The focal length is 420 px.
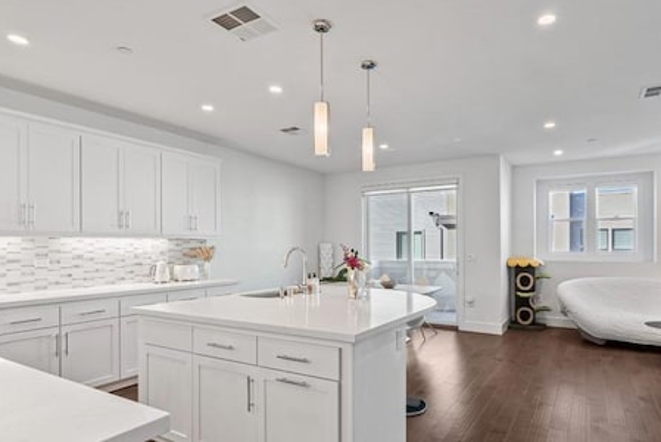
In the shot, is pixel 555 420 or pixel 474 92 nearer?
pixel 555 420

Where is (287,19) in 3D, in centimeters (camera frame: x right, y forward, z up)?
(-24, 252, 117)

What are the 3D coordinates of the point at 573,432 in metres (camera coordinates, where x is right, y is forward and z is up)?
(1.69, 2.69, -1.46)

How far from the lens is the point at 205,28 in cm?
267

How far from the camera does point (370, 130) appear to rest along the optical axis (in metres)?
2.62

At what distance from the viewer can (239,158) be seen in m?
5.88

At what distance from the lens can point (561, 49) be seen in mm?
2727

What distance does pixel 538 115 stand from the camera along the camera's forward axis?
162 inches

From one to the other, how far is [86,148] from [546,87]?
160 inches

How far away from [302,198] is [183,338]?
4791 millimetres

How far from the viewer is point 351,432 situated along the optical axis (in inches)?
72.8

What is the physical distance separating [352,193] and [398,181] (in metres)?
0.90

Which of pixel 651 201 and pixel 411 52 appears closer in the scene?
pixel 411 52

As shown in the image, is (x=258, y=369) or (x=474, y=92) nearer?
(x=258, y=369)

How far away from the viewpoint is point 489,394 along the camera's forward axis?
3.45m

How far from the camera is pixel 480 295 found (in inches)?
234

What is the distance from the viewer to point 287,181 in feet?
22.3

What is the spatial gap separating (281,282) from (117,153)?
3.14 meters

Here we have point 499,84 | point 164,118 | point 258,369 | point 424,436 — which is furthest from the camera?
point 164,118

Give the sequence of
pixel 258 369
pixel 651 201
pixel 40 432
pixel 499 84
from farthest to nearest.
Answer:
pixel 651 201 → pixel 499 84 → pixel 258 369 → pixel 40 432

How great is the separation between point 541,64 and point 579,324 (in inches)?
146

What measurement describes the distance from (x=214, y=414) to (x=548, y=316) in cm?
568

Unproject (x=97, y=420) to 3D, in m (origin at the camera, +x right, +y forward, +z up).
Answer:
(-0.52, 0.98, -0.45)
